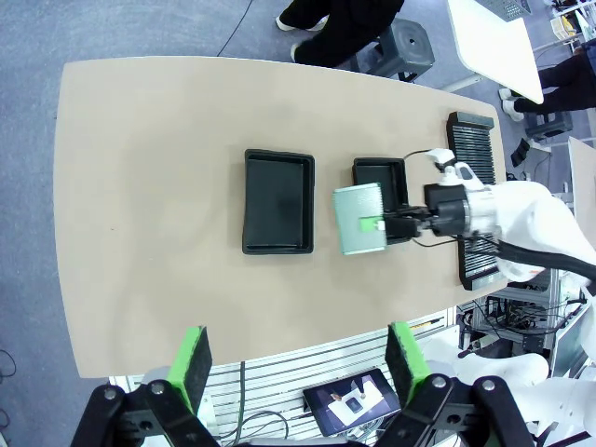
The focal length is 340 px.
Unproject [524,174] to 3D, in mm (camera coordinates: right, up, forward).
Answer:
(1948, 459, 2410)

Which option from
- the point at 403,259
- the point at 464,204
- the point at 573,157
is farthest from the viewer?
the point at 573,157

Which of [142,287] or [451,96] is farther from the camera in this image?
[451,96]

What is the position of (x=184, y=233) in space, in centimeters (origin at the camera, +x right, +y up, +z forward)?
(-20.2, -0.9, 57.7)

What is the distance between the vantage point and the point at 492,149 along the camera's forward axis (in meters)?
0.90

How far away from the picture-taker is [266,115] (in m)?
0.63

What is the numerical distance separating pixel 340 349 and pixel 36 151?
1.42 metres

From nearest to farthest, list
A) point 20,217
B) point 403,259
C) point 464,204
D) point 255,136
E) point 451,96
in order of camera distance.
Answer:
point 464,204
point 255,136
point 403,259
point 451,96
point 20,217

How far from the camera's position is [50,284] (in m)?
1.15

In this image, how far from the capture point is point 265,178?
2.076 ft

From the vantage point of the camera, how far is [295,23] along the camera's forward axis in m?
1.46

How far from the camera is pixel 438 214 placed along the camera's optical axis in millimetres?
509

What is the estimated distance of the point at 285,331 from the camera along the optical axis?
0.66 meters

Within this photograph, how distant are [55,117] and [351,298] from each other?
139.5 centimetres

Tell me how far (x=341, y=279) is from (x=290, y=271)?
11.9 cm

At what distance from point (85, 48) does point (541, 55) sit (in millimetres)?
4101

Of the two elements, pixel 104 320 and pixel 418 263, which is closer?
pixel 104 320

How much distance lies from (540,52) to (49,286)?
454.9 centimetres

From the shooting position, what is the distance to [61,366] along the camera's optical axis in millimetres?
1163

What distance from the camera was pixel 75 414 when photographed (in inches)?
46.40

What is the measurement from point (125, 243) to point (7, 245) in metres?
1.09

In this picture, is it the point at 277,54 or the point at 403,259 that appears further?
the point at 277,54

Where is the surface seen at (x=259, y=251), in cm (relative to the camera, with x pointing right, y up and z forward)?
(-7.0, -4.3, 60.1)
